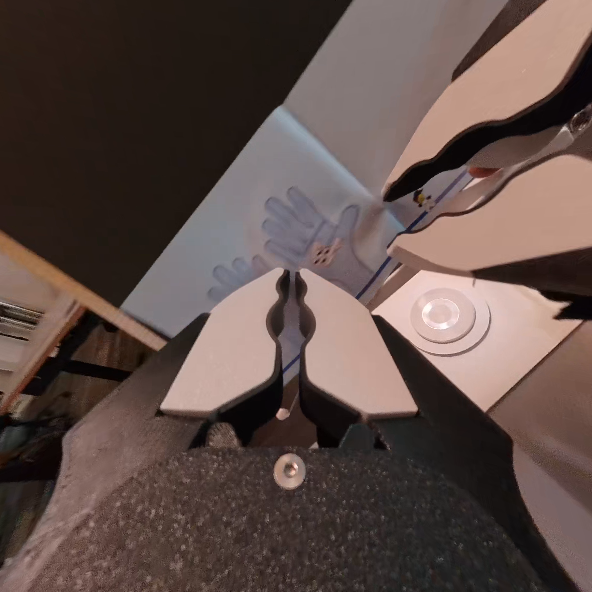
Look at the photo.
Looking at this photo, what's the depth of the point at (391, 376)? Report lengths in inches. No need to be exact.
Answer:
Estimated at 3 in.
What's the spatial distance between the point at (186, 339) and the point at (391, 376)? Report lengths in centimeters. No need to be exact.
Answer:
roughly 6 cm
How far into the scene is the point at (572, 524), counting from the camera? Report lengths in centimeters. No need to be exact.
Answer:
19 cm or so.
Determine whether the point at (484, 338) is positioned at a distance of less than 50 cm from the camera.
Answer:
yes
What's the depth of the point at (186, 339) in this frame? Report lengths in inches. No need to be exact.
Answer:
I'd estimate 3 in.
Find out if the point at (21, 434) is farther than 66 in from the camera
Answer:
yes
